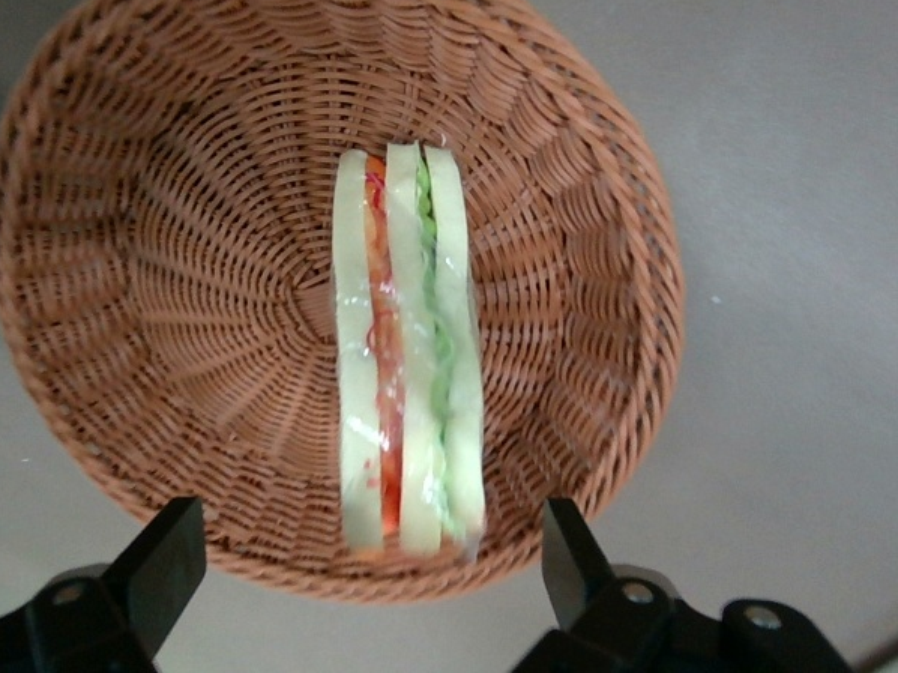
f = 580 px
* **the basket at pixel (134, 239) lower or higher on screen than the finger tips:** higher
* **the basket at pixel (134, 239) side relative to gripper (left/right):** left
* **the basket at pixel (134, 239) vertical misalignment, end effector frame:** 71 mm up
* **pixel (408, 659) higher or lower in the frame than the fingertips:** lower
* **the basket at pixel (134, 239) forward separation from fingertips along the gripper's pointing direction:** 133 mm
